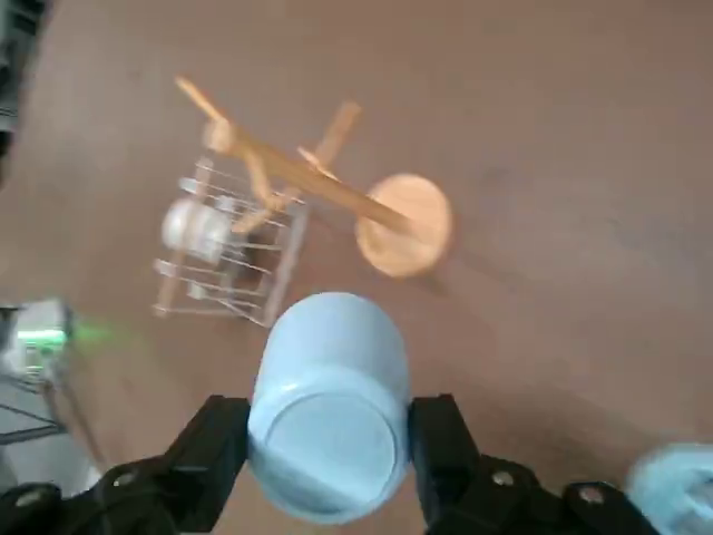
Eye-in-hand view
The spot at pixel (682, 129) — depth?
Somewhere near 467 mm.

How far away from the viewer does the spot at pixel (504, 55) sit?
Roughly 584 mm.

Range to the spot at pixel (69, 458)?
Looks like 2169 mm.

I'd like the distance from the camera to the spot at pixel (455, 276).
It's roughly 587 mm from the lens.

